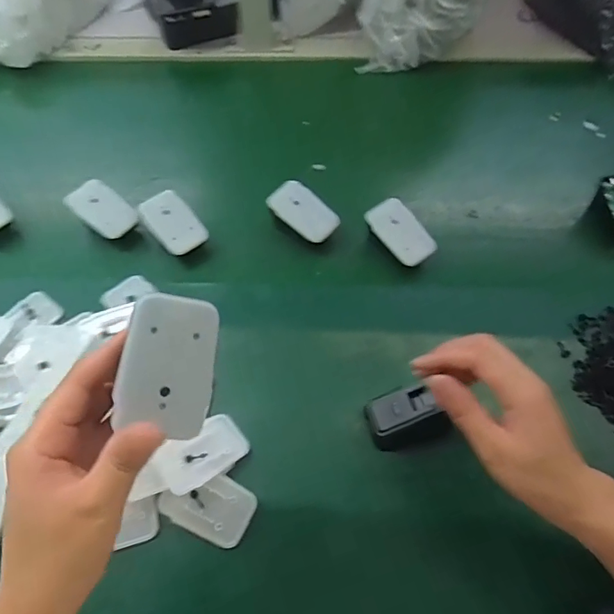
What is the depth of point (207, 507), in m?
0.368
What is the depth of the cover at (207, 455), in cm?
38.7
